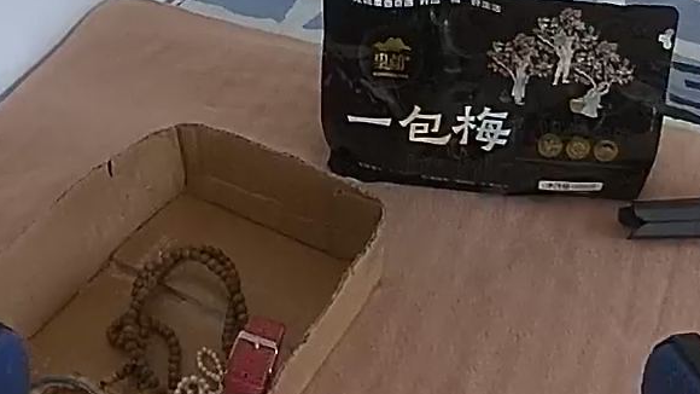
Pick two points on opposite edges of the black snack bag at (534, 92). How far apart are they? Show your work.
Real size ≈ 23.3 cm
Opposite edges: (323, 73), (663, 105)
Size in the image = √((663 - 323)² + (105 - 73)²) = 342 px
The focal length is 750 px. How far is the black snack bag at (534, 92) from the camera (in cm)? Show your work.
Distance from the camera = focal length · real size / size in the image = 750 · 23.3 / 342 = 51.1 cm
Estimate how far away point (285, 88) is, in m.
0.624
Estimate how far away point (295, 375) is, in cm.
35.7
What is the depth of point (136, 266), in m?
0.454
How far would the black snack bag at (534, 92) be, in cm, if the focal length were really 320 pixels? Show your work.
Distance from the camera = focal length · real size / size in the image = 320 · 23.3 / 342 = 21.8 cm
